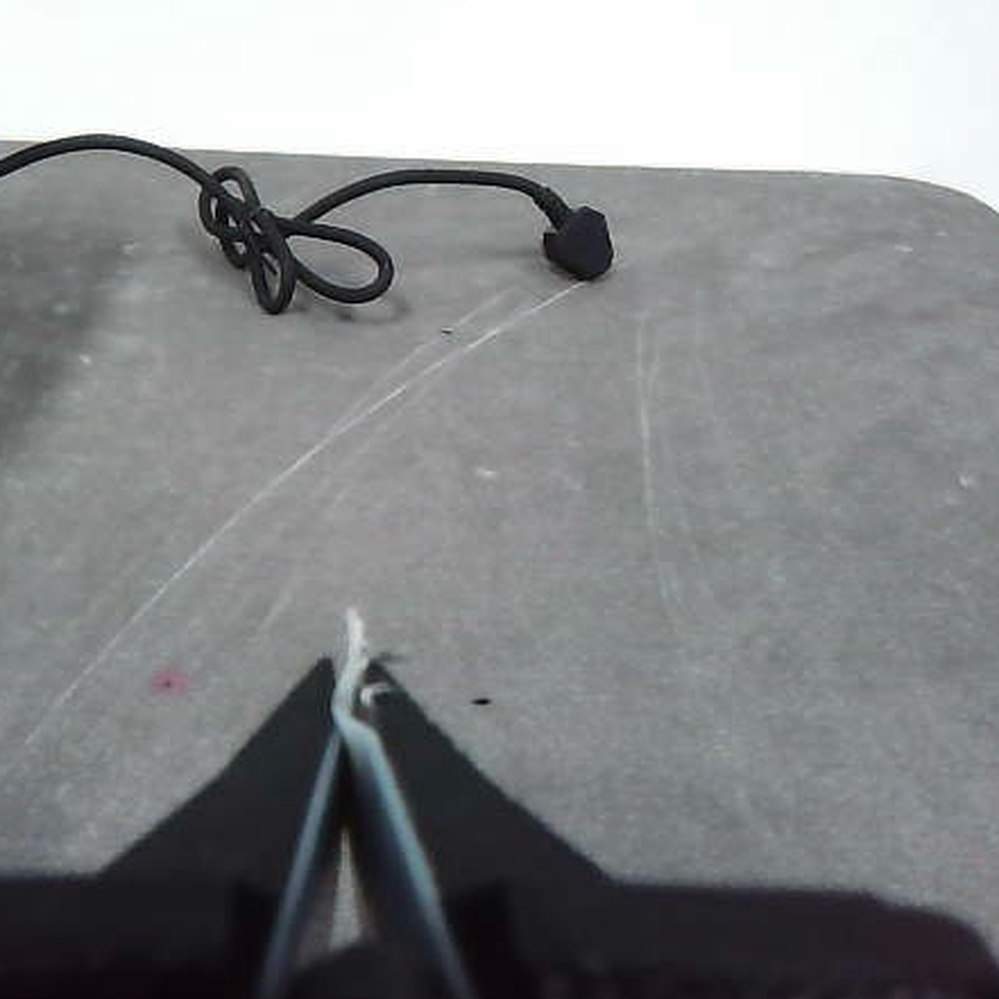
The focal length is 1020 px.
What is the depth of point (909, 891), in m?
0.24
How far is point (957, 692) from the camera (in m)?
0.29
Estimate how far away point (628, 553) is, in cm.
34.2
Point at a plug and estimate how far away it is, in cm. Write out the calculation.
Location: (583, 250)
Endpoints: (560, 267), (607, 220)
Span in the image = sqrt((607 - 560)**2 + (267 - 220)**2) = 66 px
True span ~ 3.3 cm
Distance from the camera = focal length * true span / span in the image = 1020 * 3.3 / 66 = 51.0 cm
